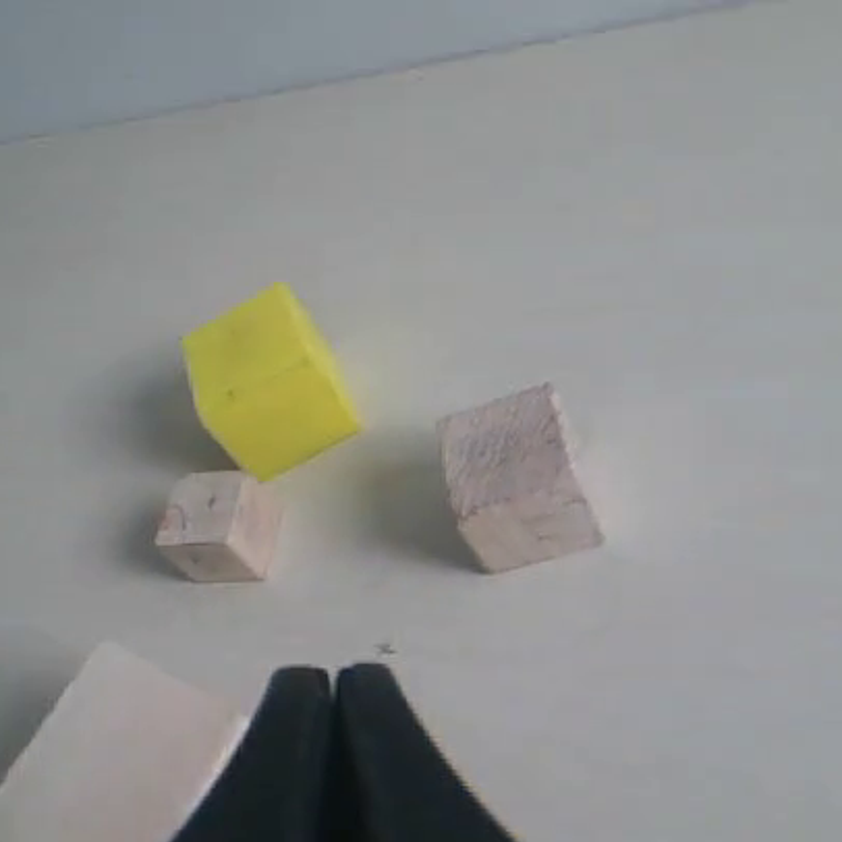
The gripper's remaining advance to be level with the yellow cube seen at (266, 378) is 354 mm.
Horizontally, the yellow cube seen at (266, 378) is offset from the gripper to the left.
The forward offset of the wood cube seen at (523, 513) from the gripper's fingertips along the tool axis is 267 mm.
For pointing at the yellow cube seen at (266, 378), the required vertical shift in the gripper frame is down.
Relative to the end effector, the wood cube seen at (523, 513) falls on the right.
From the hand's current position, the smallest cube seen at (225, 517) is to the left.
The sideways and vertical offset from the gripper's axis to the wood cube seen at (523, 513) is 82 mm to the right and 88 mm down.
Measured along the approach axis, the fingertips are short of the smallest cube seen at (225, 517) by 329 mm.
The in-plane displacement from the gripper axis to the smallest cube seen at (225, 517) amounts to 41 mm to the left and 116 mm down.
